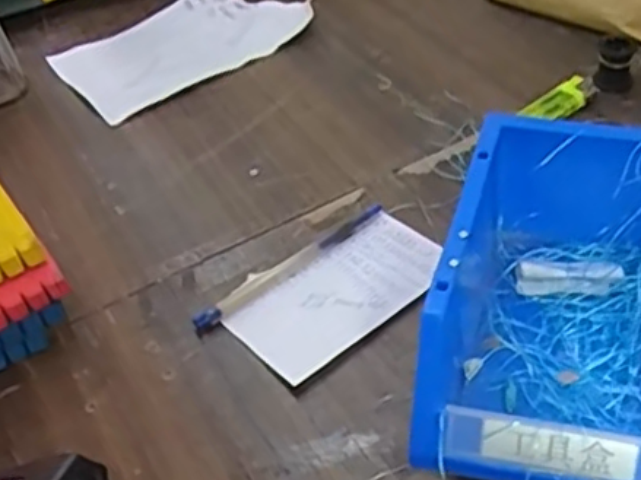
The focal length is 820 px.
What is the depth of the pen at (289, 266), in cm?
47.6
